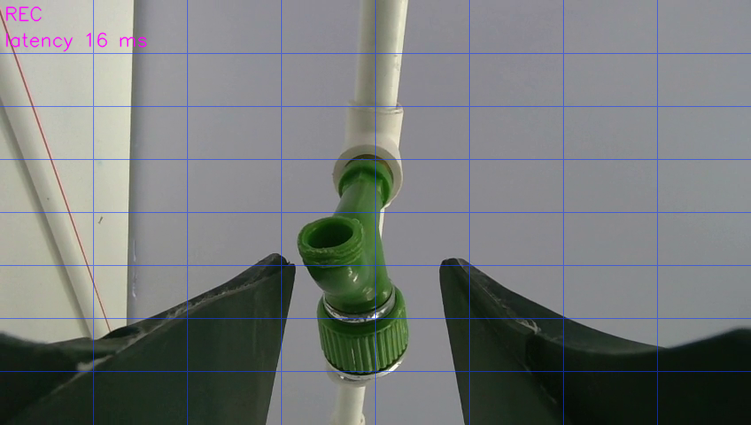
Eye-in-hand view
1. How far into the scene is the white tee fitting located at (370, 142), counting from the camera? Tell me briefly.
Around 205 millimetres.
